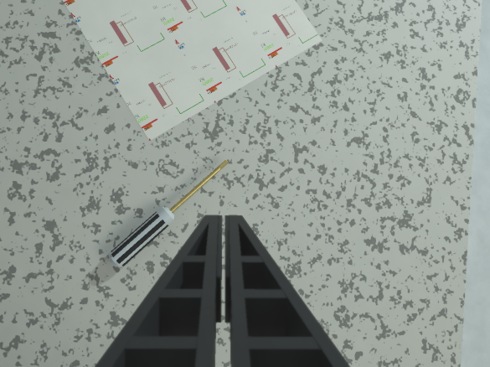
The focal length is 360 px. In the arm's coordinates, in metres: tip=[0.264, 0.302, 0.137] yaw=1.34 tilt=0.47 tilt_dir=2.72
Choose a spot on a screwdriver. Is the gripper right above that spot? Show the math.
Screwdriver: at (152, 227)
Where the gripper would land: (201, 224)
Offset right in the image ≈ -0.045 m
Offset up in the image ≈ -0.002 m
Image right, in the arm's axes = (cos(yaw), sin(yaw)) = (cos(1.34), sin(1.34)) = (0.229, 0.973)
Image up, in the arm's axes = (-sin(yaw), cos(yaw)) = (-0.973, 0.229)
Move = offset right × image right + offset up × image up = -0.045 × (0.229, 0.973) + (-0.002) × (-0.973, 0.229) = (-0.008, -0.044) m
Goal = tip + move = (0.264, 0.302) + (-0.008, -0.044) = (0.256, 0.258) m
Length of the move = √((-0.008)² + (-0.044)²) = 0.045 m
Lined up (within 0.02 m)? 0.045 ≥ 0.02, so no
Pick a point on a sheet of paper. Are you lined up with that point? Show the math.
Sheet of paper: at (183, 31)
Where the gripper would land: (201, 224)
Offset right in the image ≈ -0.021 m
Offset up in the image ≈ 0.194 m
Image right, in the arm's axes = (cos(yaw), sin(yaw)) = (cos(1.34), sin(1.34)) = (0.229, 0.973)
Image up, in the arm's axes = (-sin(yaw), cos(yaw)) = (-0.973, 0.229)
Move = offset right × image right + offset up × image up = -0.021 × (0.229, 0.973) + 0.194 × (-0.973, 0.229) = (-0.194, 0.024) m
Goal = tip + move = (0.264, 0.302) + (-0.194, 0.024) = (0.070, 0.326) m
Length of the move = √((-0.194)² + 0.024²) = 0.195 m
Lined up (within 0.02 m)? 0.195 ≥ 0.02, so no
